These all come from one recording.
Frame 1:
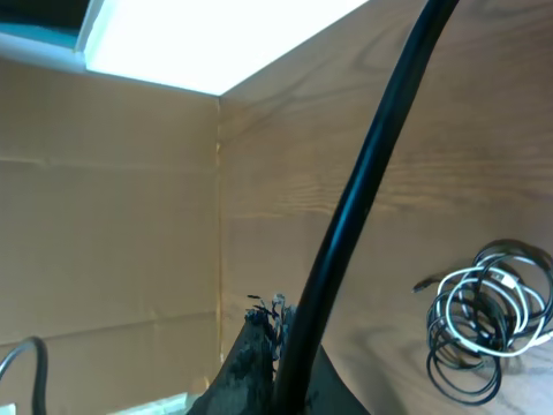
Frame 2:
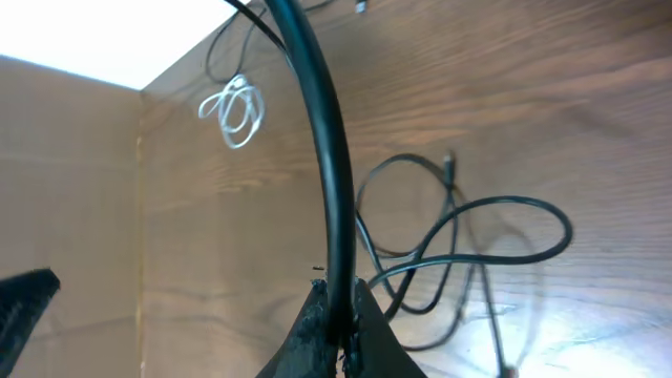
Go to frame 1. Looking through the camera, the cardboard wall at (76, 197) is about 0.84 m away.
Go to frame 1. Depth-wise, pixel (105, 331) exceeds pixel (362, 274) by 0.24 m.
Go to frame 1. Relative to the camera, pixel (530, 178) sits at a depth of 0.43 m.
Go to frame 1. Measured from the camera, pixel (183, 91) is 1.01 m away.
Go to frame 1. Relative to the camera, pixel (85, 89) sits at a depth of 0.86 m.
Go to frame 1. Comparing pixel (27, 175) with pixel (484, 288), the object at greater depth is pixel (27, 175).
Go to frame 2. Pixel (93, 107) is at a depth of 0.86 m.
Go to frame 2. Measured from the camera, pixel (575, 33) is 0.31 m away.
